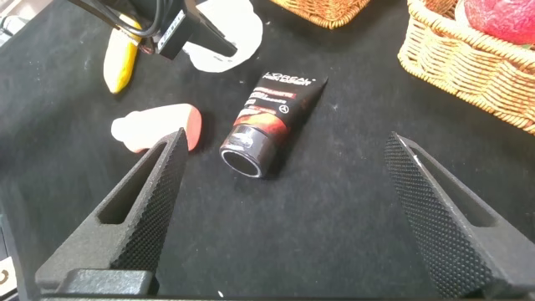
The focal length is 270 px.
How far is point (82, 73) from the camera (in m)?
0.431
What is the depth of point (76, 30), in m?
0.486
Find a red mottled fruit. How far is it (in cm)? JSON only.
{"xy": [502, 17], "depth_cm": 17.0}
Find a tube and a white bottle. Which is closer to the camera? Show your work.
Tube: pixel (279, 104), depth: about 26.1 cm
White bottle: pixel (138, 130), depth: about 31.1 cm
Compare the depths: 26.1 < 31.1
Closer: tube
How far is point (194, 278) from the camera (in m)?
0.254
